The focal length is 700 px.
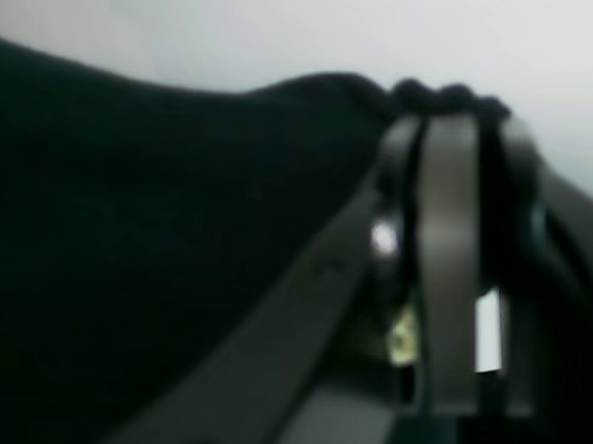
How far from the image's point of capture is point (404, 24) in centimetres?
55.4

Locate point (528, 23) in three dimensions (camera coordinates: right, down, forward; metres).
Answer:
(0.179, -0.155, 0.513)

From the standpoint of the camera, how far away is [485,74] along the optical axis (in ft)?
1.819

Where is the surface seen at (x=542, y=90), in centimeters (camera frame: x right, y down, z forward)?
(20.2, -11.0, 54.6)

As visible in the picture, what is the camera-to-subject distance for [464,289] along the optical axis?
0.327 ft

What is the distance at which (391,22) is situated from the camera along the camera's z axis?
55.7cm

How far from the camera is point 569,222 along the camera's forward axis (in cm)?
8.8

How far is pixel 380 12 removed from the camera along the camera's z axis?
553 millimetres

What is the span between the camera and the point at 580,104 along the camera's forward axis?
1.777 ft

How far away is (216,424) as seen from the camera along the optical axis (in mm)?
66

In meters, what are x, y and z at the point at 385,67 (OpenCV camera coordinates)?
(0.076, -0.130, 0.585)

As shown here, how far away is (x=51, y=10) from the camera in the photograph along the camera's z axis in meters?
0.667
